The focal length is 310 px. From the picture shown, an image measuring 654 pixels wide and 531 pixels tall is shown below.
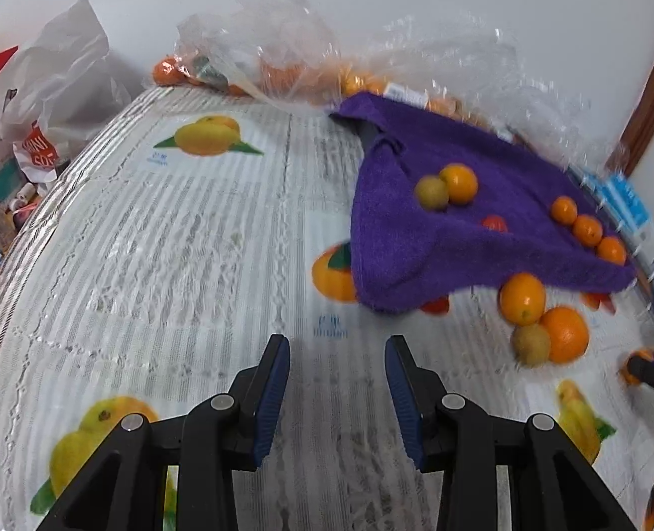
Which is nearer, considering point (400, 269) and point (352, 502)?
point (352, 502)

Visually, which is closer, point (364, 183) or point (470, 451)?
point (470, 451)

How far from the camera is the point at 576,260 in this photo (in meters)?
0.184

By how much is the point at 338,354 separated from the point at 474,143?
0.311 m

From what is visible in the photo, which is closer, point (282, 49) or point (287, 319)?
point (287, 319)

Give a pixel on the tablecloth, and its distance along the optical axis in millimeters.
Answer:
(167, 258), 144 millimeters

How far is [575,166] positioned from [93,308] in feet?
1.830

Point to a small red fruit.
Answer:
(494, 223)

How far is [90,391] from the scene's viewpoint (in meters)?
0.092

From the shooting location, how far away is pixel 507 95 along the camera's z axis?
38.1 cm

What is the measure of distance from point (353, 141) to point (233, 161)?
119mm

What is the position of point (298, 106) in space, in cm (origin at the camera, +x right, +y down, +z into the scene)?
(-3.1, -16.9, 29.7)

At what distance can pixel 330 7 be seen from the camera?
12.77 inches

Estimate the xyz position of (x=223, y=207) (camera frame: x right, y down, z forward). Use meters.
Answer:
(-0.063, -0.035, 0.177)

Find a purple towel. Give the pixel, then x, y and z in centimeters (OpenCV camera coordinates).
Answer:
(468, 238), at (7.8, -1.5, 15.8)

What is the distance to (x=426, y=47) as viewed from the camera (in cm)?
35.7

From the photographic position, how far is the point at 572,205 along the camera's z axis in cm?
25.6

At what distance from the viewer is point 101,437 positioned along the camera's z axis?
0.081m

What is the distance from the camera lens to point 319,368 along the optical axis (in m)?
0.127

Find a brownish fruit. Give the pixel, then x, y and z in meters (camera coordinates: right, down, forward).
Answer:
[532, 345], at (0.114, 0.045, 0.141)

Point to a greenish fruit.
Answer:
(431,191)

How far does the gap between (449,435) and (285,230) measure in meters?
0.138
